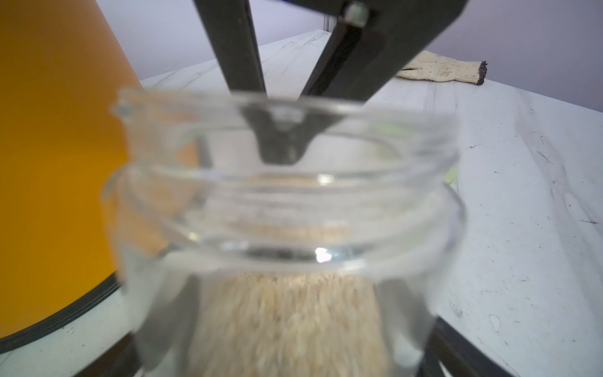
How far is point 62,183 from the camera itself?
0.12 meters

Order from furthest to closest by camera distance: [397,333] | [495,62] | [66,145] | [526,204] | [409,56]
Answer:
[495,62]
[526,204]
[66,145]
[397,333]
[409,56]

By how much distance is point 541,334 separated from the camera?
0.14m

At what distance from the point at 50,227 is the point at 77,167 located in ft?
0.11

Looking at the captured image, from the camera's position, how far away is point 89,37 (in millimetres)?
129

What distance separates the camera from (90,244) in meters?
0.14

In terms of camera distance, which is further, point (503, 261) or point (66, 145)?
point (503, 261)

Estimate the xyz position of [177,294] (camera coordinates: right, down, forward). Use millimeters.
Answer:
(-58, 50, 104)

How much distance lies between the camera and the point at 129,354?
61 mm

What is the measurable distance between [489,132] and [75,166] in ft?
1.40

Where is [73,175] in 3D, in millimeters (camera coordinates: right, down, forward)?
(-132, -6, 124)

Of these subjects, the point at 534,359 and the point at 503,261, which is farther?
the point at 503,261

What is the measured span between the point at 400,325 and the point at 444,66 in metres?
0.48

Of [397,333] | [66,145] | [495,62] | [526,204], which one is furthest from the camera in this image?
[495,62]

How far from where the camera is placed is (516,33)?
0.37 meters

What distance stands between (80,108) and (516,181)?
1.247ft

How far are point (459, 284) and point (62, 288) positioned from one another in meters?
0.28

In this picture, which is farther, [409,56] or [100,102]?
[100,102]

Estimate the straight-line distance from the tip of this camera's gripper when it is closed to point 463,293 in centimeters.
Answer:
14.2

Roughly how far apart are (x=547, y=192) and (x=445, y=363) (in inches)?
10.17

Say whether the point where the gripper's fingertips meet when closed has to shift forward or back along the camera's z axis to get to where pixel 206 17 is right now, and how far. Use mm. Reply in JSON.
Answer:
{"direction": "back", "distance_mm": 43}

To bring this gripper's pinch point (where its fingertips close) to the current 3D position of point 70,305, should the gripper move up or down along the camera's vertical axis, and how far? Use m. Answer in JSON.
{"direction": "down", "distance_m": 0.028}

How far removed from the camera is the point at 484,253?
0.583ft

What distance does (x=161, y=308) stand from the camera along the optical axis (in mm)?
83

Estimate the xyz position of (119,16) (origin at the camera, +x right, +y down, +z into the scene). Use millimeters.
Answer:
(-318, -286, 380)

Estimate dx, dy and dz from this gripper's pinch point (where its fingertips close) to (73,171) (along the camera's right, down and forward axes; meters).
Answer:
(-0.131, -0.059, 0.029)

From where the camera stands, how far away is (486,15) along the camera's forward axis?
1.274 ft
